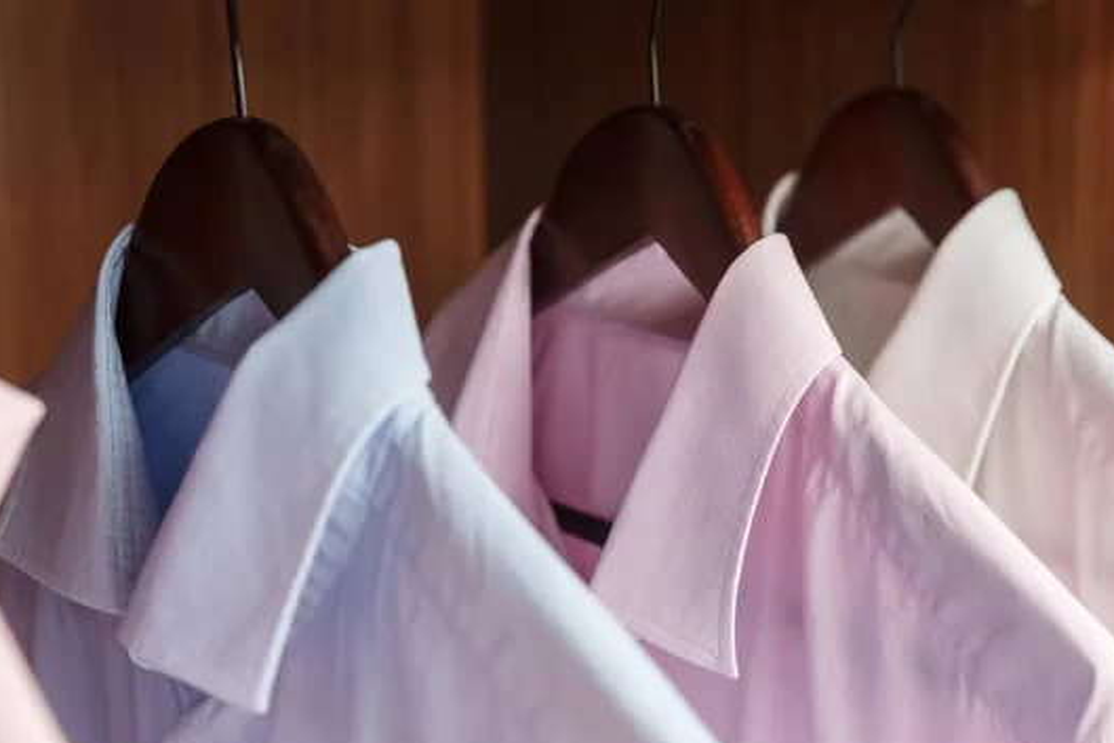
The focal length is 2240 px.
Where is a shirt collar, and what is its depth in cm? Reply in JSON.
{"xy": [230, 480], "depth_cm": 96.7}
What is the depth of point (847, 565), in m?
1.08
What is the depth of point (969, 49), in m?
1.44
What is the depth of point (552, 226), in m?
1.24
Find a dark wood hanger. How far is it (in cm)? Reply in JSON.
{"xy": [641, 203], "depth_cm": 117.4}
